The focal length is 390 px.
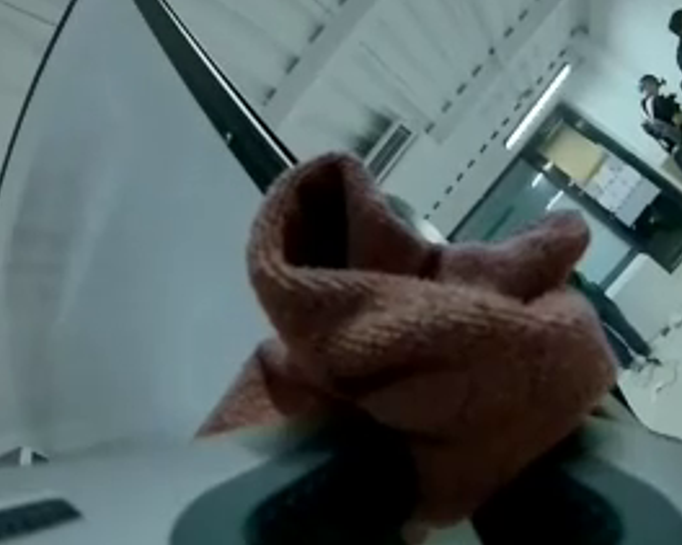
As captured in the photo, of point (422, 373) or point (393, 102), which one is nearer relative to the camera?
point (422, 373)

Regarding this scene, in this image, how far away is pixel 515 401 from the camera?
0.074m

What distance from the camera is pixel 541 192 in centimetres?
385.7

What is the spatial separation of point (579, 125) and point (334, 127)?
9.505ft

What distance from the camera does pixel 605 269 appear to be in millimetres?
3746

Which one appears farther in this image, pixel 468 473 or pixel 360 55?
pixel 360 55

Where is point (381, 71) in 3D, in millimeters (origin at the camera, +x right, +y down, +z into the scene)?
(236, -1397, 2481)

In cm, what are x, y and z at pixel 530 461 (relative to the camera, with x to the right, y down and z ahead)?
(4.0, 4.4, 7.9)

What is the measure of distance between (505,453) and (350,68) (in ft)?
8.513

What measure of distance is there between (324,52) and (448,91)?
5.293 ft

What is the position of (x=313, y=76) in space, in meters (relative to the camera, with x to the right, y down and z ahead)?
(-0.184, -1.059, 1.987)

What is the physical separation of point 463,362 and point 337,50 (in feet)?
7.205

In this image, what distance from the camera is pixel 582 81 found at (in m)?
3.381

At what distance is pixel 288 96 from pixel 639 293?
3.338m

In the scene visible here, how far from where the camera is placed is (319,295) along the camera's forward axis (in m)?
0.082

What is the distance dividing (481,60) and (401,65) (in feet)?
3.416

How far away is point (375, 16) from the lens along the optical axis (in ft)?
6.065

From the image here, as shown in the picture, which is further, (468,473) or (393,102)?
(393,102)

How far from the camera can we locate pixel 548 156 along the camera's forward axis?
12.347ft

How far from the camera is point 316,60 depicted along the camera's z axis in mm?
1977

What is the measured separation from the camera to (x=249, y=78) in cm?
197.8
